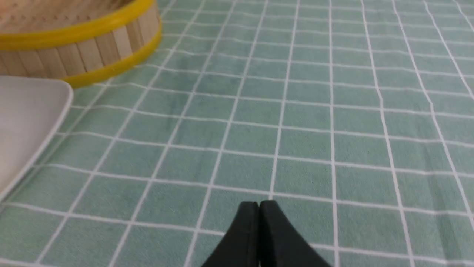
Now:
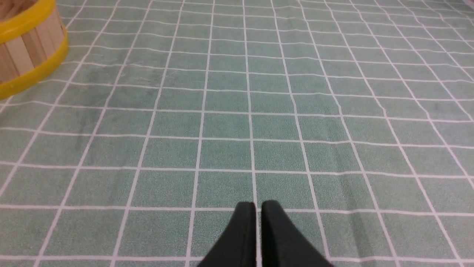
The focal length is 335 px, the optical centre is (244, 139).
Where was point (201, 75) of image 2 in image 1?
[283, 66]
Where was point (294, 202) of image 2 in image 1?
[376, 197]
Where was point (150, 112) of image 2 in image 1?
[233, 99]
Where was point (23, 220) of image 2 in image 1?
[120, 187]
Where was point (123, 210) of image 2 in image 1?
[206, 188]
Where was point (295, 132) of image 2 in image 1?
[380, 127]
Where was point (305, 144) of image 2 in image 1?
[390, 139]
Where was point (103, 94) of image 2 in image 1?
[191, 80]
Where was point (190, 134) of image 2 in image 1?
[270, 122]
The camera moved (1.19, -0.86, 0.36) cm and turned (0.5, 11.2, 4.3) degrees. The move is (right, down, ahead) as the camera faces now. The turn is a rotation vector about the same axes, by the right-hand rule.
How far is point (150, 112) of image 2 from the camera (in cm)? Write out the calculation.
Match in image 1: (233, 99)
Lens distortion: small
Corrected for the turn = (233, 99) rotated by (-0.5, -11.2, -4.3) degrees = (163, 104)
Disparity in x = 163 - 150 = 13 px
Pixels from centre = 163 - 244 = -81 px
Depth = (focal length · move right - pixels from centre · move ahead) / disparity = (335 · 1.19 - (-81) · 0.36) / 13 = (398.65 - (-29.16)) / 13 = 427.81 / 13 = 32.9 cm
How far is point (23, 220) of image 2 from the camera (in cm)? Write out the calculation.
Match in image 1: (120, 187)
Lens distortion: small
Corrected for the turn = (120, 187) rotated by (-0.5, -11.2, -4.3) degrees = (43, 208)
Disparity in x = 43 - 23 = 20 px
Pixels from centre = 43 - 244 = -201 px
Depth = (focal length · move right - pixels from centre · move ahead) / disparity = (335 · 1.19 - (-201) · 0.36) / 20 = (398.65 - (-72.36)) / 20 = 471.01 / 20 = 23.6 cm
